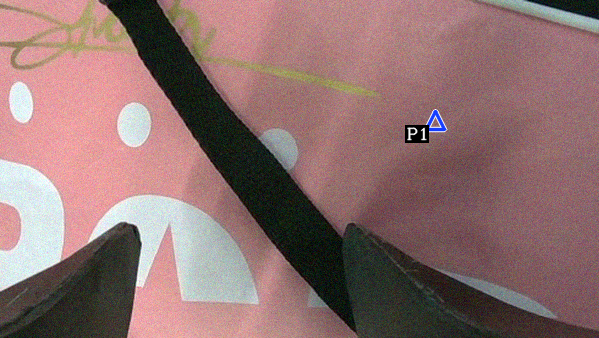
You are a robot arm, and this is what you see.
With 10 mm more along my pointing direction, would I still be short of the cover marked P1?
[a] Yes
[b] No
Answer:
[a] Yes
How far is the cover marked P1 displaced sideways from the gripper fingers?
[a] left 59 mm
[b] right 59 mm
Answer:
[b] right 59 mm
